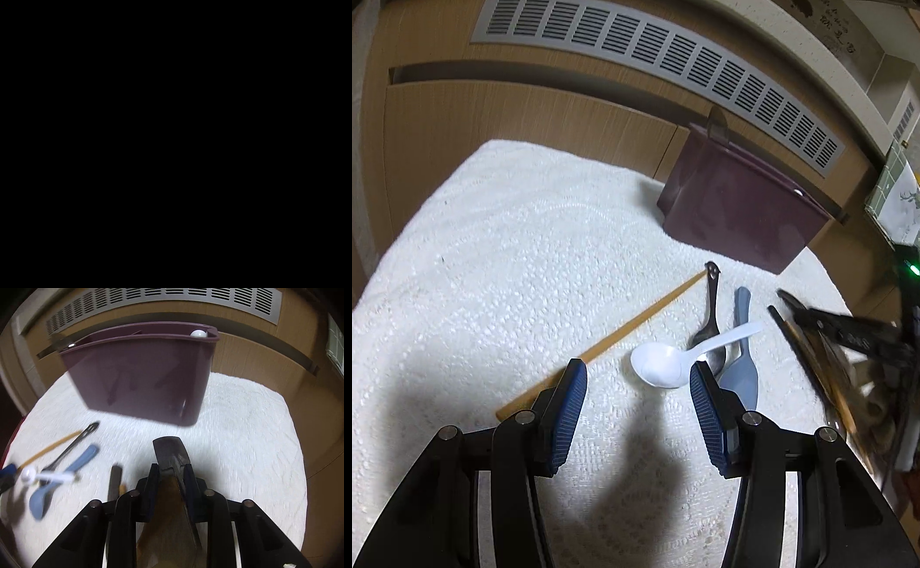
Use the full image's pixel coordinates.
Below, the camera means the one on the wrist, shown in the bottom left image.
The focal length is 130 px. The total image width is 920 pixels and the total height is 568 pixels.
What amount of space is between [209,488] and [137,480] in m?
0.072

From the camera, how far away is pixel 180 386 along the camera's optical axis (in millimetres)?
115

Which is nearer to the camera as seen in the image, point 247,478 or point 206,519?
point 206,519

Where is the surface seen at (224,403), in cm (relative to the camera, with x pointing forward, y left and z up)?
(18.5, -8.1, 4.6)

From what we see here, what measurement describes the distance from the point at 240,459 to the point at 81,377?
0.217 meters

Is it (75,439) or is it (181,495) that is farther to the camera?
(75,439)

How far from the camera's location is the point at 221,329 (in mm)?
169

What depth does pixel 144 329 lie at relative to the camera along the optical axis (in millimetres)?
130

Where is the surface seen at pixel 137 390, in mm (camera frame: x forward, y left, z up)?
(130, 36, 45)

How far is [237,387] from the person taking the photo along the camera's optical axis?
210 mm

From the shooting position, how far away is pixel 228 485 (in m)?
0.118

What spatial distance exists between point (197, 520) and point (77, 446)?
16.6cm

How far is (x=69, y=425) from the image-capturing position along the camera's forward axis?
16.5 cm

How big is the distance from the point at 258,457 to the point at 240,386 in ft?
0.470

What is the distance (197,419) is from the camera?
6.29 inches

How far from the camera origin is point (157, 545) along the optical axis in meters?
0.086

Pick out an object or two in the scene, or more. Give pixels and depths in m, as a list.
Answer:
- purple utensil caddy [140,376]: 0.114 m
- spatula [169,451]: 0.137 m
- white-tipped utensil [198,333]: 0.114 m
- dark flat utensil [115,482]: 0.119 m
